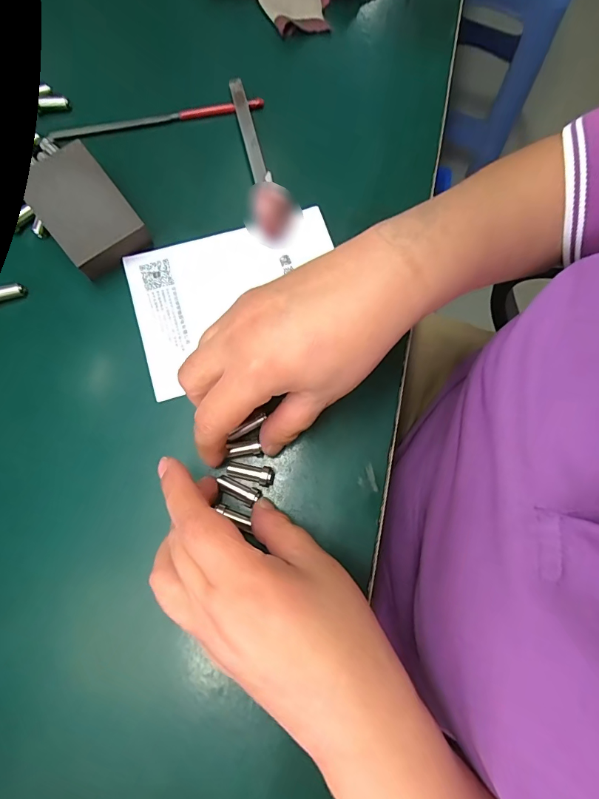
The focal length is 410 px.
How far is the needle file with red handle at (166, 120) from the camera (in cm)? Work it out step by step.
Opposite edges: (48, 139), (263, 102)
Physical span ~ 16.3 cm
Span in pixels = sqrt((263 - 48)**2 + (139 - 102)**2) = 218 px
Distance = focal length * physical span / span in pixels = 410 * 16.3 / 218 = 30.7 cm
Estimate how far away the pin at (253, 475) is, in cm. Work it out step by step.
Opposite edges: (226, 471), (274, 477)
Physical span ~ 2.9 cm
Span in pixels = sqrt((274 - 226)**2 + (477 - 471)**2) = 48 px
Distance = focal length * physical span / span in pixels = 410 * 2.9 / 48 = 24.8 cm
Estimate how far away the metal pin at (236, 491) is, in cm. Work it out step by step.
Opposite edges: (216, 478), (258, 500)
Physical span ~ 2.8 cm
Span in pixels = sqrt((258 - 216)**2 + (500 - 478)**2) = 47 px
Distance = focal length * physical span / span in pixels = 410 * 2.8 / 47 = 24.4 cm
